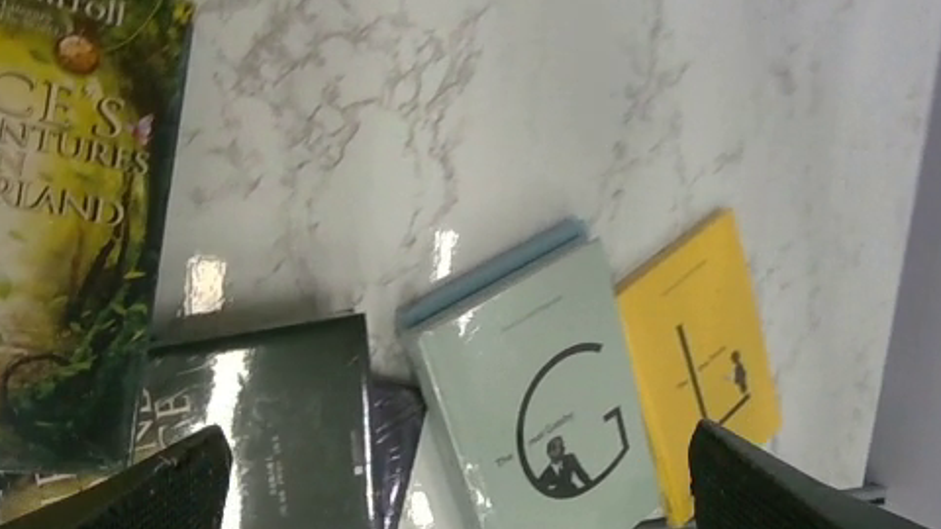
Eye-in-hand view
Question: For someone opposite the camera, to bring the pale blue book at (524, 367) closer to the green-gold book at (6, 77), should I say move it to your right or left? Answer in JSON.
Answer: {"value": "right"}

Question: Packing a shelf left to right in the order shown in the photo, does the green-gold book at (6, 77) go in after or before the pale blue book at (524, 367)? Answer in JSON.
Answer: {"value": "before"}

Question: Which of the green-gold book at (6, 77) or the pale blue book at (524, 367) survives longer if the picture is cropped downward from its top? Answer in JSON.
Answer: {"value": "the pale blue book"}

